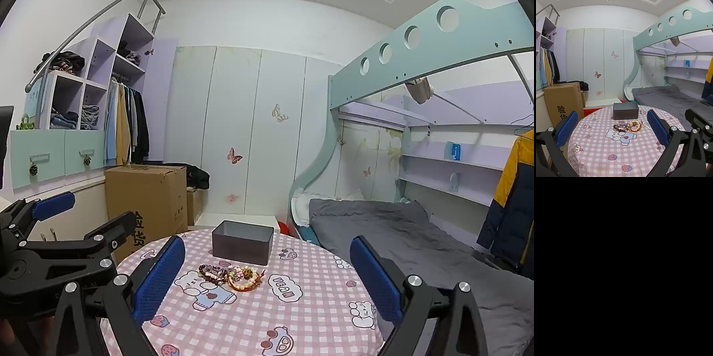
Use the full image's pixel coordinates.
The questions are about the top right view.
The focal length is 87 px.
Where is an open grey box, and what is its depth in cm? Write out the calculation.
Pixel: (625, 113)
Edges: (612, 111), (638, 110)
Apparent size = √((638 − 612)² + (111 − 110)²) = 26 px
Real size ≈ 14.0 cm
Depth = focal length × real size / apparent size = 87 × 14.0 / 26 = 46.8 cm
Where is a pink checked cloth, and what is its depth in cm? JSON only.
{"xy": [609, 154], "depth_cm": 23.3}
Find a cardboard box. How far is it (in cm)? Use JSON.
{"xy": [564, 101], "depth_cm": 88.3}
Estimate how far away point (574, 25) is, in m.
1.339
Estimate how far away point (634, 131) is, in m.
0.350
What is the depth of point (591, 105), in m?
1.422
